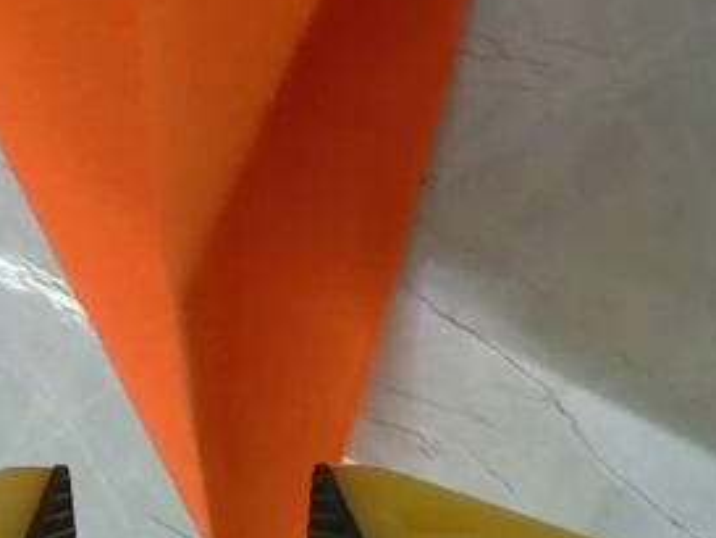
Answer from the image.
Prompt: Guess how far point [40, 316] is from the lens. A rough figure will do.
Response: Maybe 0.14 m.

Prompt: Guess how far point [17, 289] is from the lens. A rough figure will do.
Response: Maybe 0.14 m.

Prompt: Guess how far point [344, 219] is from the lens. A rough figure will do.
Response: Maybe 0.11 m.

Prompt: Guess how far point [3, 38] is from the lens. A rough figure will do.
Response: Maybe 0.12 m.

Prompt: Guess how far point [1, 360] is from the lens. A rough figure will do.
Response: Maybe 0.15 m.

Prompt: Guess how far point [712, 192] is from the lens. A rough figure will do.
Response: Maybe 0.10 m.

